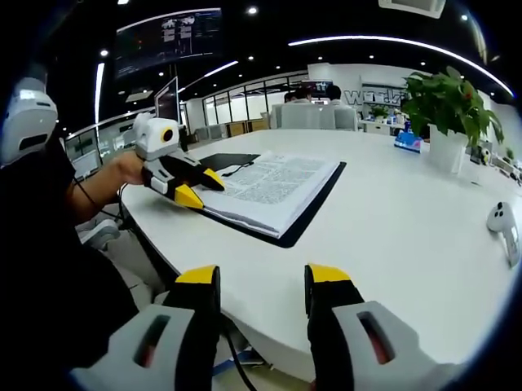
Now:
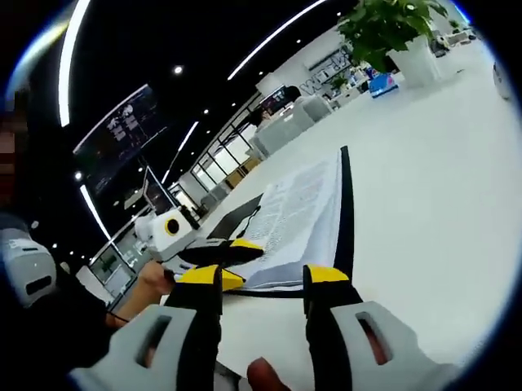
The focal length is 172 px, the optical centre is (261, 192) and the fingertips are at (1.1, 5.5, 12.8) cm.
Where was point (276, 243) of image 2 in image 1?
[254, 194]
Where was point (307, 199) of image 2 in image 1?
[294, 179]
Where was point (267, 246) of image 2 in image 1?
[245, 192]
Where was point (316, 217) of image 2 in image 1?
[294, 193]
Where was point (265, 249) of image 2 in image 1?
[240, 192]
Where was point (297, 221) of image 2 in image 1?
[277, 189]
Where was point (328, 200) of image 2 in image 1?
[308, 188]
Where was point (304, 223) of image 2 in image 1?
[282, 193]
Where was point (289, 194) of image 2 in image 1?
[282, 166]
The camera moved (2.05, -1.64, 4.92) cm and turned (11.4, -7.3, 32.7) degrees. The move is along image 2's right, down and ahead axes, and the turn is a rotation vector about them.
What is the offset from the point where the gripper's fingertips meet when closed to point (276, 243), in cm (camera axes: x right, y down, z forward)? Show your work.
Match in image 1: (254, 194)
Lens distortion: too large to triangulate
Depth ~ 21.2 cm
Right of the camera = (x - centre x) * depth / focal length = (276 - 261) * 21.2 / 172 = 1.8 cm
Down from the camera = (y - centre y) * depth / focal length = (243 - 192) * 21.2 / 172 = 6.3 cm
From the fingertips = (right, down, depth) - fingertips = (1.8, 6.3, 21.2) - (1.1, 5.5, 12.8) = (0.7, 0.8, 8.4) cm
Would closing now pinch that exact spot? no
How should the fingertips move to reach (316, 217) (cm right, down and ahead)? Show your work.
Match in image 1: (294, 193)
Lens distortion: small
With the camera's turn undone = (294, 193) rotated by (-11.4, 7.3, -32.7) degrees = (322, 201)
Disparity in y = 201 - 217 = -16 px
Pixels from centre = 201 - 192 = 9 px
Depth = (focal length * move down - pixels from centre * move ahead) / disparity = (172 * (-1.64) - 9 * 4.92) / (-16) = (-282.08 - 44.28) / (-16) = -326.36 / (-16) = 20.4 cm
Right of the camera ~ 6.8 cm
Down from the camera ~ 3.0 cm
From the fingertips = (right, down, depth) - fingertips = (6.8, 3.0, 20.4) - (1.1, 5.5, 12.8) = (5.7, -2.5, 7.6) cm
Would closing now pinch that exact spot? no
